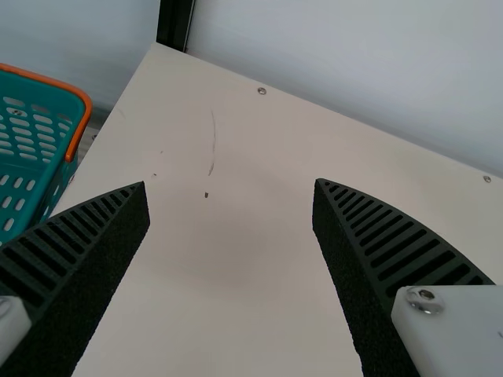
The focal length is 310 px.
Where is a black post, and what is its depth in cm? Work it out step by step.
Position in the image: (174, 23)
Opposite edges: (158, 20), (189, 26)
Apparent size = sqrt((189 - 158)**2 + (26 - 20)**2) = 32 px
Actual size ~ 4.1 cm
Distance from the camera = focal length * actual size / apparent size = 310 * 4.1 / 32 = 39.7 cm
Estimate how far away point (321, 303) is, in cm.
31.6
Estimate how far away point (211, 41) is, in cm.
46.5
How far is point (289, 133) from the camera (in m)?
0.431
